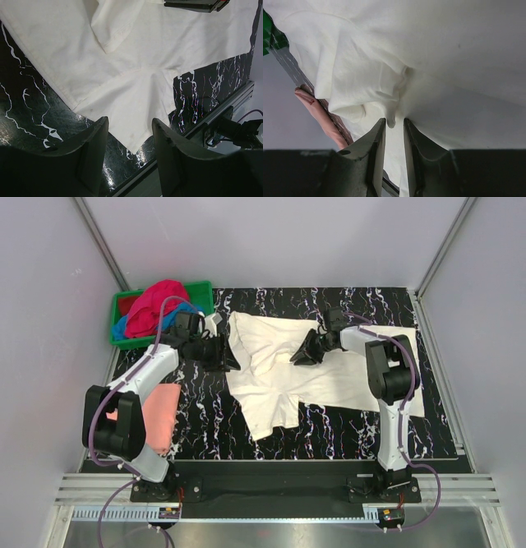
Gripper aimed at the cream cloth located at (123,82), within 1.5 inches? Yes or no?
No.
